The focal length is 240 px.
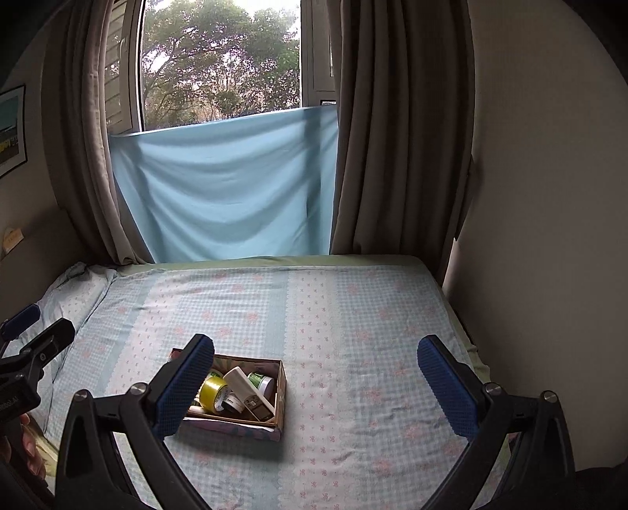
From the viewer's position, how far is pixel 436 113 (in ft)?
2.31

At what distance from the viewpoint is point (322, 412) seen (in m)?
0.53

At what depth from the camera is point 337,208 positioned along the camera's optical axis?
3.230 feet

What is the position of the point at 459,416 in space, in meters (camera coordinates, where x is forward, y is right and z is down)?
(0.068, 0.056, 0.057)

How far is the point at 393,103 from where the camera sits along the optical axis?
696mm

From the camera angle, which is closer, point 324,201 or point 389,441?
point 389,441

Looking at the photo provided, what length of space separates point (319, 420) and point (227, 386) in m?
0.24

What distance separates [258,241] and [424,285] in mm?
842

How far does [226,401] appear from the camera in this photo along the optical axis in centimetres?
49.3

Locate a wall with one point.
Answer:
(550, 235)

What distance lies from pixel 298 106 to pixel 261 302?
85.8 centimetres

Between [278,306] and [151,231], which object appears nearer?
[278,306]

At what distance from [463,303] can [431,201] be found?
1.566 feet

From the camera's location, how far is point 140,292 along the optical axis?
2.820 feet

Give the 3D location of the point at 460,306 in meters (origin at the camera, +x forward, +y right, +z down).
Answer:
(0.946, 0.666, 0.174)

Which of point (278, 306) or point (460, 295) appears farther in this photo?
point (460, 295)

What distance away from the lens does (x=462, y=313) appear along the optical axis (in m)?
0.93

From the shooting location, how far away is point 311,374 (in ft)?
2.02
